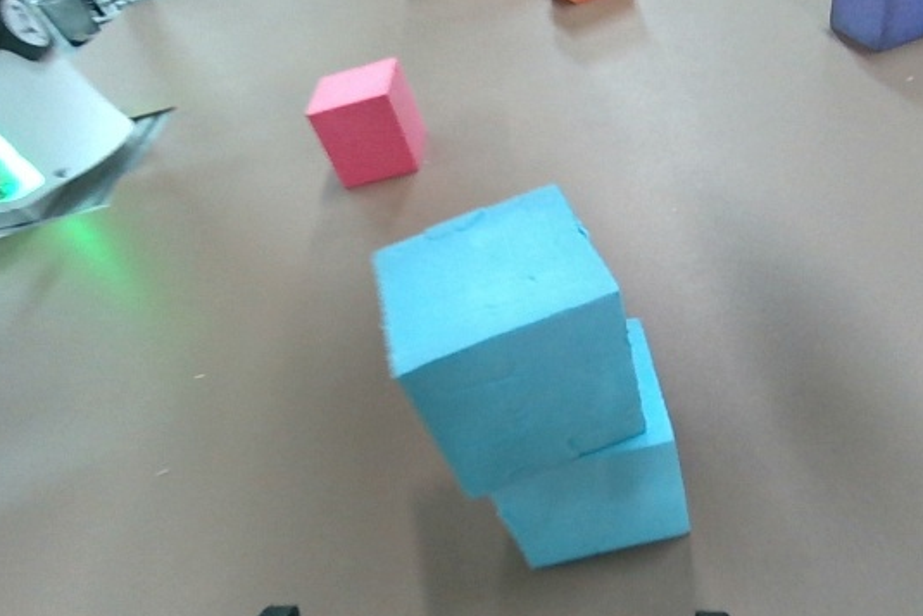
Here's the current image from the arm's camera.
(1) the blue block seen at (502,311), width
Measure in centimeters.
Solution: ~6.0 centimeters.
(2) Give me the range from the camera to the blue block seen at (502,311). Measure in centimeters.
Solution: ~17.6 centimeters.
